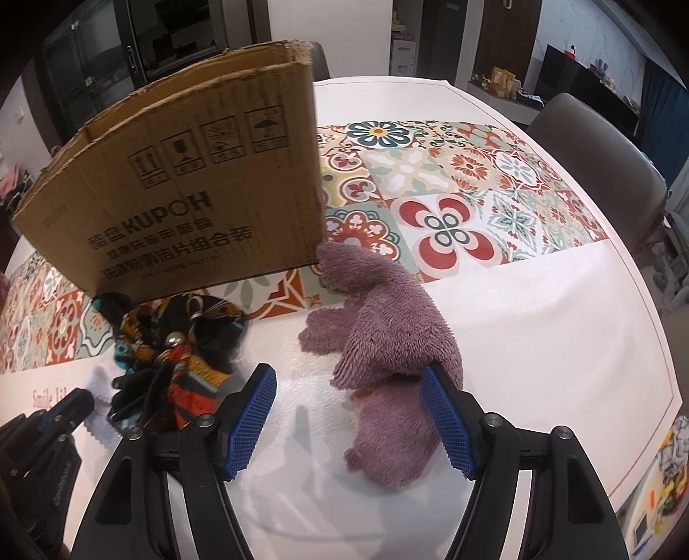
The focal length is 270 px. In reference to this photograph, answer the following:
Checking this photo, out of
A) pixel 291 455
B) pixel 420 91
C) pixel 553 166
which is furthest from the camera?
pixel 420 91

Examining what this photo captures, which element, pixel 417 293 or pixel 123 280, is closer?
pixel 417 293

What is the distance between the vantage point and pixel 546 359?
0.563 feet

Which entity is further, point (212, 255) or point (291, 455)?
point (212, 255)

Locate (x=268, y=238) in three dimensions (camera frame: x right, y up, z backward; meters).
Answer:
(-0.054, 0.039, -0.169)

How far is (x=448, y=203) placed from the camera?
0.25 metres

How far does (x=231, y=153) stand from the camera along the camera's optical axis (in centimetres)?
10.7

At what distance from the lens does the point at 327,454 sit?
14.6cm

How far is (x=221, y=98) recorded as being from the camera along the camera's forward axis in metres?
0.08

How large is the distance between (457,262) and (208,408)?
213 millimetres

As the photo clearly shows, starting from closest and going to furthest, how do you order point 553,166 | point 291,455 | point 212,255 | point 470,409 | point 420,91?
point 470,409, point 291,455, point 212,255, point 553,166, point 420,91

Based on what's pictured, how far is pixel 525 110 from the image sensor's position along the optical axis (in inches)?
61.86

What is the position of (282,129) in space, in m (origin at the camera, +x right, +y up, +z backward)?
(-0.031, 0.078, -0.103)

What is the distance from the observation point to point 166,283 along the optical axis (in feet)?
0.59

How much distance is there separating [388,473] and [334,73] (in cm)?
157.1

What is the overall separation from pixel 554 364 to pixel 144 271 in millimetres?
339

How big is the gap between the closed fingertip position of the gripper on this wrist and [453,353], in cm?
5.1

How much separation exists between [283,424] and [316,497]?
54 millimetres

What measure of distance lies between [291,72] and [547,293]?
0.857ft

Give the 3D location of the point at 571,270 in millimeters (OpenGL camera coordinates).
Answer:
(245, 29, -214)

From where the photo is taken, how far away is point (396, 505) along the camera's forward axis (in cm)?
12.8

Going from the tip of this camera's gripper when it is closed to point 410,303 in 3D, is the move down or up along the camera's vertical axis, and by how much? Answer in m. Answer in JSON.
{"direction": "up", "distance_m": 0.033}

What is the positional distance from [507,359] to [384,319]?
0.390 feet

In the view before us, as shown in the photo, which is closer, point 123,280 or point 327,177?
point 123,280

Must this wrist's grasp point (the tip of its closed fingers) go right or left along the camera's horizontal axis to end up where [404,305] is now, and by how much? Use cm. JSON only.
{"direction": "right", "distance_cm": 2.6}

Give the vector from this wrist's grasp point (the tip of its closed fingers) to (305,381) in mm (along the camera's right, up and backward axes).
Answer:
(-30, -19, -40)

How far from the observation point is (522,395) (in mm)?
159
